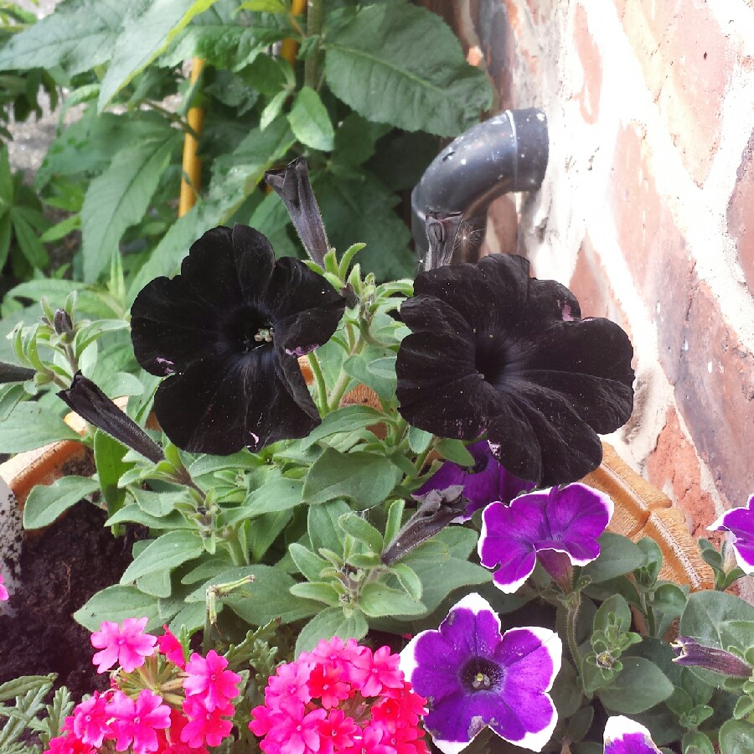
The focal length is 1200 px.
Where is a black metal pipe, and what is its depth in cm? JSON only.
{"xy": [482, 171], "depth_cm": 57.7}
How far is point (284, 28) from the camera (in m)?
0.66
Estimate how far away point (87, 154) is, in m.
0.76
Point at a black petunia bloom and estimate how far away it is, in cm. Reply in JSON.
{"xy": [513, 368], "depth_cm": 40.4}
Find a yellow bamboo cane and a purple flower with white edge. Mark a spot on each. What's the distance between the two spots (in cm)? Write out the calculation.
Yellow bamboo cane: pixel (192, 148), depth: about 74.1 cm
Purple flower with white edge: pixel (543, 533), depth: about 41.2 cm
Gap across the image: about 25.9 cm
Depth gap = 74.1 - 41.2 = 32.9 cm
Distance = sqrt(gap across the image^2 + depth gap^2) = sqrt(25.9^2 + 32.9^2) = 41.9 cm
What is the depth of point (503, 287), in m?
0.40
